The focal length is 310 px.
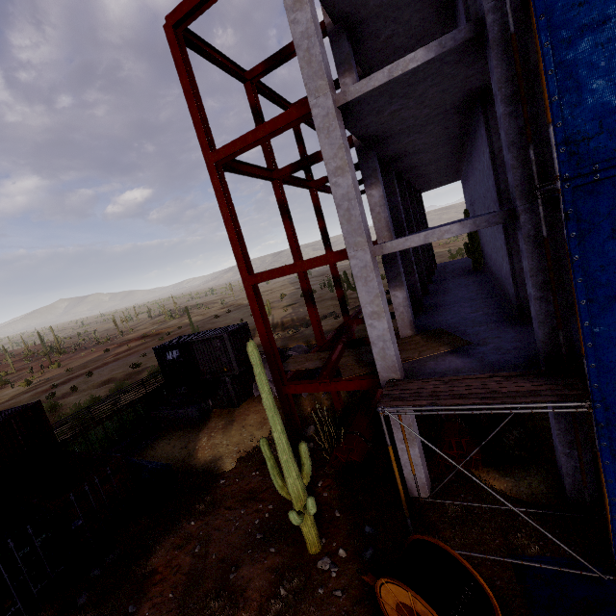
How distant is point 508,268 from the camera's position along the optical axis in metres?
11.0

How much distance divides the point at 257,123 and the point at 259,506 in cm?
1503

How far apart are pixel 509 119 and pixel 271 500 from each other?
1315 centimetres

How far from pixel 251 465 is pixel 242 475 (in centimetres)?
56

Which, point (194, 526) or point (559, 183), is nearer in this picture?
point (559, 183)

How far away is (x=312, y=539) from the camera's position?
8555 millimetres

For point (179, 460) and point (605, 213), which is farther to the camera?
point (179, 460)

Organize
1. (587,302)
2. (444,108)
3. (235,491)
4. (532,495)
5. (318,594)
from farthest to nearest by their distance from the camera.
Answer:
(235,491) → (444,108) → (532,495) → (318,594) → (587,302)

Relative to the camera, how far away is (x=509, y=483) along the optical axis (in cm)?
898

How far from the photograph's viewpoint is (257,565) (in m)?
8.54

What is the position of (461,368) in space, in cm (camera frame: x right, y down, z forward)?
(439, 172, 881)

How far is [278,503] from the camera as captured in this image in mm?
10930

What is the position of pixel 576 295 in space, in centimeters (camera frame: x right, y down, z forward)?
(461, -21, 530)

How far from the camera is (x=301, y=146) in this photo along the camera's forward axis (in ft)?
54.0

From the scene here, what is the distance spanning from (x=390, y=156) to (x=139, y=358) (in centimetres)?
6455

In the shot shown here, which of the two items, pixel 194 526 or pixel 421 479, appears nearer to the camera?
pixel 421 479

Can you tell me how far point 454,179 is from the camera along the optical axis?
29.1 metres

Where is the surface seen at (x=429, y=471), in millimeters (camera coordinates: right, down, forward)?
(4138, 5545, 10469)

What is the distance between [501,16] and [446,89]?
274 cm

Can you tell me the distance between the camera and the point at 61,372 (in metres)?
71.6

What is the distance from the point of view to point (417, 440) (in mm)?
9312

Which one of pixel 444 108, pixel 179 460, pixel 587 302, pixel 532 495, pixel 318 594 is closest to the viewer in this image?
pixel 587 302

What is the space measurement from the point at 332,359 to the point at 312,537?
5418mm
